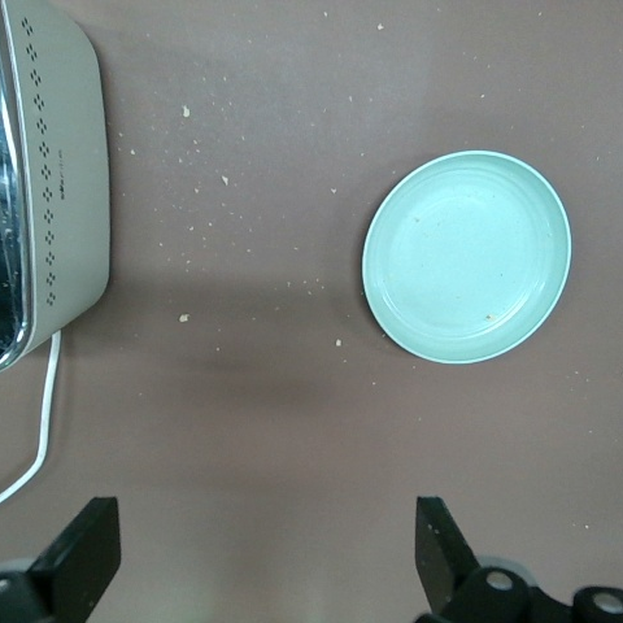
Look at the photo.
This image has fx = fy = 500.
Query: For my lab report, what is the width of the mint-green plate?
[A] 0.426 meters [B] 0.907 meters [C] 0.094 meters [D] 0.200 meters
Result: D
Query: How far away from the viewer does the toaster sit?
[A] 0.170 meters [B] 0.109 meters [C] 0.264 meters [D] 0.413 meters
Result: C
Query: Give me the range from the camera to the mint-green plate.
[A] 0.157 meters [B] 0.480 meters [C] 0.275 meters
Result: B
